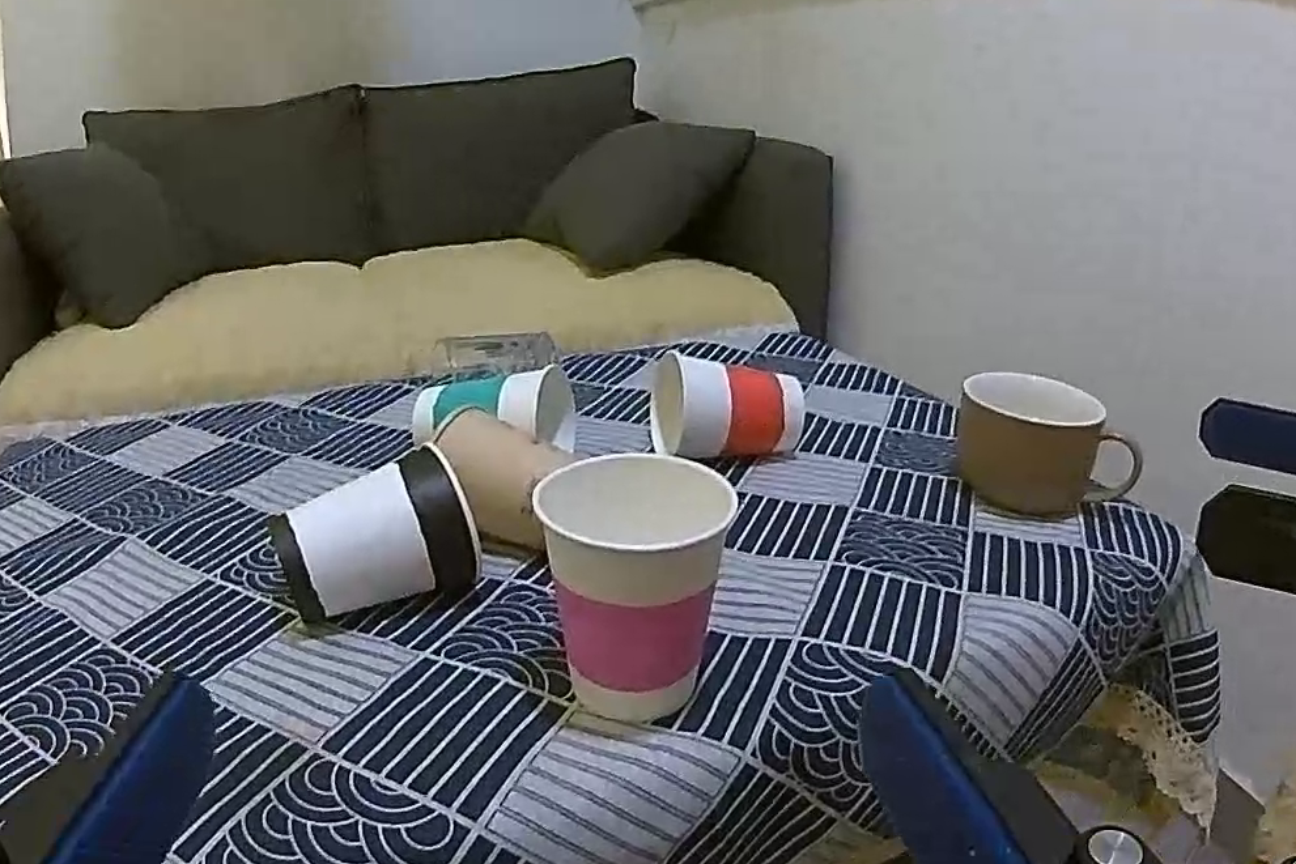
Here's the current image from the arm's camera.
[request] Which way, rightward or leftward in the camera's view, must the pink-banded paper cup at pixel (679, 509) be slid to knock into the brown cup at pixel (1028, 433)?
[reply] rightward
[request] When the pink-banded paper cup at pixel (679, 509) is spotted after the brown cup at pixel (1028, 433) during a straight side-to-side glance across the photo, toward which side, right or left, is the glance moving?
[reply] left
